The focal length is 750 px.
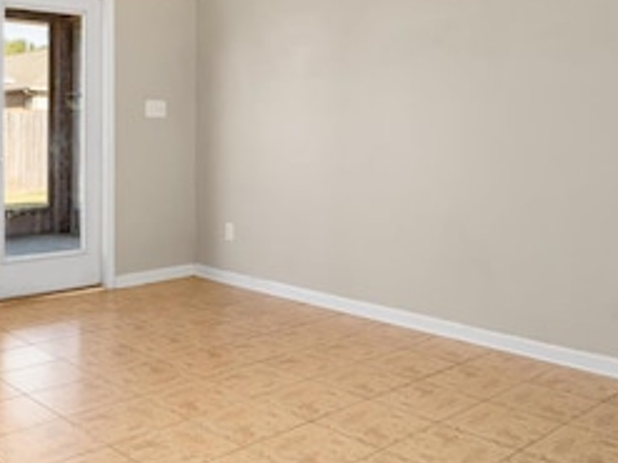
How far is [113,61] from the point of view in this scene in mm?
5332

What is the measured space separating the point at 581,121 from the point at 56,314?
333cm

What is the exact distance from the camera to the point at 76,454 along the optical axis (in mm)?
2822

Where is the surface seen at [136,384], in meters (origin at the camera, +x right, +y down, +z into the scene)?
(-0.80, 0.69, 3.57)

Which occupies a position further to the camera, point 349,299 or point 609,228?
point 349,299

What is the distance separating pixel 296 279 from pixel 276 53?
1585 millimetres

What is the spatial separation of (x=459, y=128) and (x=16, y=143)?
117 inches

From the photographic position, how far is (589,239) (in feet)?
12.1

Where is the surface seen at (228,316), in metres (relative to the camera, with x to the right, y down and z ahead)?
(-0.51, 0.51, 4.80)

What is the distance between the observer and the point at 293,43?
5.06 metres

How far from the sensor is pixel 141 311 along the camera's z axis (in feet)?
16.1

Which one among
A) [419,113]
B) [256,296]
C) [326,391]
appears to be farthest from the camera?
[256,296]

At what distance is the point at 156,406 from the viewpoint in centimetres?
329

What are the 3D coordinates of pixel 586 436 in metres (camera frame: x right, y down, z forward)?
(1.06, 0.77, 3.01)

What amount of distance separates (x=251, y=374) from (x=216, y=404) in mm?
419

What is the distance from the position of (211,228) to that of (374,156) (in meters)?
1.75

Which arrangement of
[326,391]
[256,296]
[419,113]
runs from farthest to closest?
[256,296]
[419,113]
[326,391]

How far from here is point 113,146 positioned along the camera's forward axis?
17.8 feet

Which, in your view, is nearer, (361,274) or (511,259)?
(511,259)

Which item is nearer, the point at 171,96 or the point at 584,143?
the point at 584,143

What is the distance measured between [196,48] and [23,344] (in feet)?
8.96

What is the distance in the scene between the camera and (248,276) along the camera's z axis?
5601 mm

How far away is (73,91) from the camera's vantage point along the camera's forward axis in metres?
5.28
